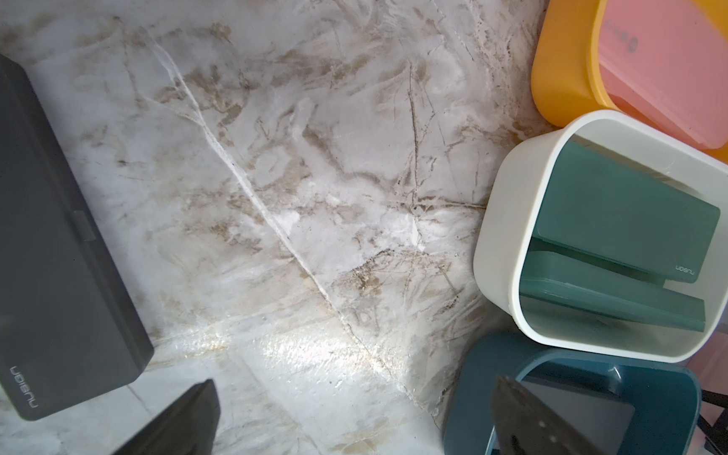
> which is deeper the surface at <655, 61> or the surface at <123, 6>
surface at <655, 61>
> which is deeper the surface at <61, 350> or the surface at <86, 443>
surface at <86, 443>
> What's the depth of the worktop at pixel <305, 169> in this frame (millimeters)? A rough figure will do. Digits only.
216
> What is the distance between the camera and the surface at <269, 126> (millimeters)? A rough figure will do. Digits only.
205
